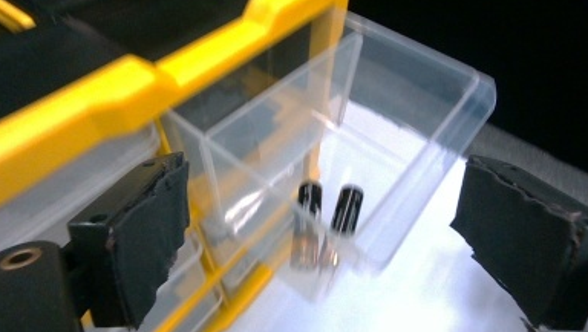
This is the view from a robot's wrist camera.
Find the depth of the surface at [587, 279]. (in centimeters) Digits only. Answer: 6.6
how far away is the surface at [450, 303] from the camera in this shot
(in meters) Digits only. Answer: 0.383
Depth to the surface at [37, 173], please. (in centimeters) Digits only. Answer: 10.2
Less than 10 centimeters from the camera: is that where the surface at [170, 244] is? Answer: yes
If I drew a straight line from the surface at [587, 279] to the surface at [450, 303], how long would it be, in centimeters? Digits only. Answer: 36.6
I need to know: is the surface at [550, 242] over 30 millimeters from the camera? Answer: yes
